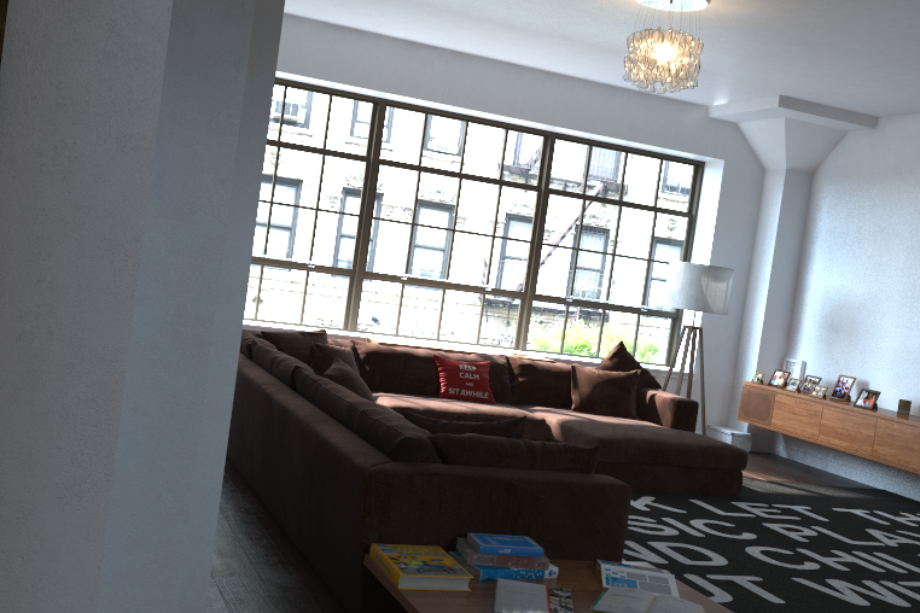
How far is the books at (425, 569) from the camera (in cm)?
343.0
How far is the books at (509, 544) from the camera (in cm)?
360.3
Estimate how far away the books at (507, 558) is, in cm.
360.4
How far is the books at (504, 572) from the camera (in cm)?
360.4
